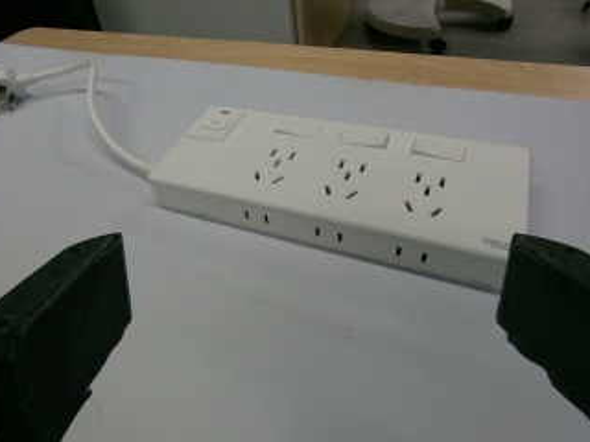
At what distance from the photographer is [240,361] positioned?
0.18 metres

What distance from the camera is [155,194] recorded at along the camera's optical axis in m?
0.26

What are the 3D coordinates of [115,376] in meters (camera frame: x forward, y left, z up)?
(0.184, 0.085, -0.073)

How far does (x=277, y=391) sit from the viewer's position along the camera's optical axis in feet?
0.57

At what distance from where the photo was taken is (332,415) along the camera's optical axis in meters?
0.17

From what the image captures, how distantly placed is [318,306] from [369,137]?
0.372ft

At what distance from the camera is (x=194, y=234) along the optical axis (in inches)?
9.55

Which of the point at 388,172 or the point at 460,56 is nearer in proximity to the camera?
the point at 388,172

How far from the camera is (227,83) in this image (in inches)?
14.52

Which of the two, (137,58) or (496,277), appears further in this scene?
(137,58)

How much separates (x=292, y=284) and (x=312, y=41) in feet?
5.04

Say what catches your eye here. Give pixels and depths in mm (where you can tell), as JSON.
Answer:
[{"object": "power strip", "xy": [347, 188], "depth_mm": 224}, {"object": "switch", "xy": [216, 126], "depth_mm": 274}, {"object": "white cord", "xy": [96, 116]}]

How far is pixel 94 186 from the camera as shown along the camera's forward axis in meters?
0.28

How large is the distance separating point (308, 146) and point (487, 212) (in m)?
0.11

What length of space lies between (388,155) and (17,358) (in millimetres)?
216

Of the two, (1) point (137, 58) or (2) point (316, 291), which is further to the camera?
(1) point (137, 58)

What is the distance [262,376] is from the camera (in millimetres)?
180

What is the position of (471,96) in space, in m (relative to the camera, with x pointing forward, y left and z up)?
(0.321, -0.138, 0.098)
